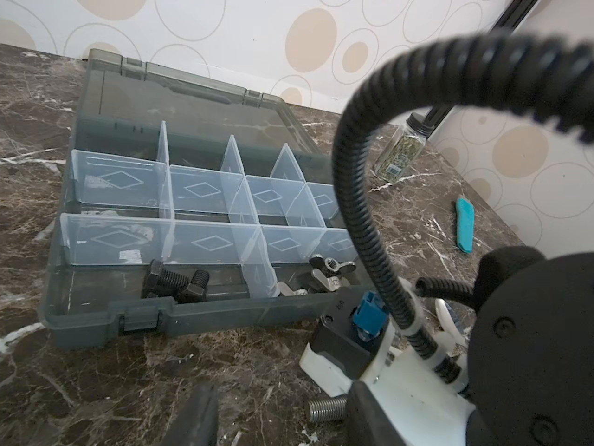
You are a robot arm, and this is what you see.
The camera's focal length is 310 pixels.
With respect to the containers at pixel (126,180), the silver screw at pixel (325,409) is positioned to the right in the frame.
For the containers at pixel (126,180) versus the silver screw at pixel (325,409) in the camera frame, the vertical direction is up.
